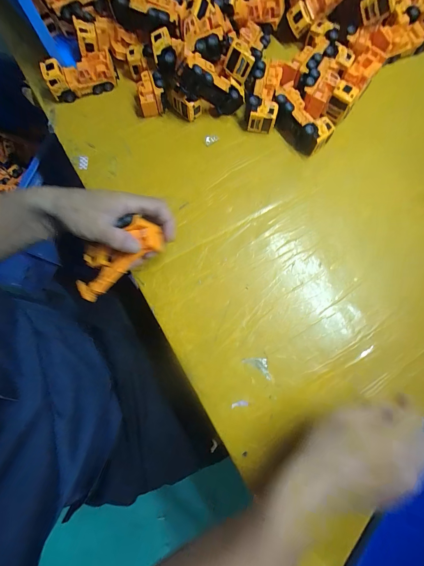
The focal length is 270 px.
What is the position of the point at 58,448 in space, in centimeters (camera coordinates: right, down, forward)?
(-15.6, 16.9, 27.4)

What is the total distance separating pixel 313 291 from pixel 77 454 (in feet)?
1.132

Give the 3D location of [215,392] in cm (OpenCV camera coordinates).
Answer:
(0.5, 14.2, 35.0)

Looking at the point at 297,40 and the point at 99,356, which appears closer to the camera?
the point at 99,356

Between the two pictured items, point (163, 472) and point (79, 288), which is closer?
point (79, 288)

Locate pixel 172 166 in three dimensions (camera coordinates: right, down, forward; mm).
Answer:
(-60, -177, 409)

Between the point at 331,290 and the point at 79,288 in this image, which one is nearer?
the point at 79,288

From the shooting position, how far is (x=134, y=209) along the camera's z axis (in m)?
0.316

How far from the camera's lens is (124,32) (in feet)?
1.319

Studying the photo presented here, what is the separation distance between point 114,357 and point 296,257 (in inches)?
11.96

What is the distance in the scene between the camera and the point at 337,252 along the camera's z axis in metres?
0.384

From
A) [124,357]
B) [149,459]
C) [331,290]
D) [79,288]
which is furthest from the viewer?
[149,459]

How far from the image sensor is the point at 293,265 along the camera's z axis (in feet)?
1.242

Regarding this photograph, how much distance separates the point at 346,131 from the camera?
1.411 feet

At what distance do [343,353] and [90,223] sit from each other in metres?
0.355

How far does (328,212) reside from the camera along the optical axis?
0.395 m

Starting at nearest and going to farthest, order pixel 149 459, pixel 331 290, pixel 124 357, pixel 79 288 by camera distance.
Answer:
pixel 79 288 → pixel 331 290 → pixel 124 357 → pixel 149 459

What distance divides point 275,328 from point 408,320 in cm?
18.4

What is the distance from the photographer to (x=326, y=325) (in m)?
0.363

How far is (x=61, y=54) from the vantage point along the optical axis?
406 millimetres

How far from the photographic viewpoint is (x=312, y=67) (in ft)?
1.285

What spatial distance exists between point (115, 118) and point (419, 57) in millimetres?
502

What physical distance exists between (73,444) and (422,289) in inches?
19.09
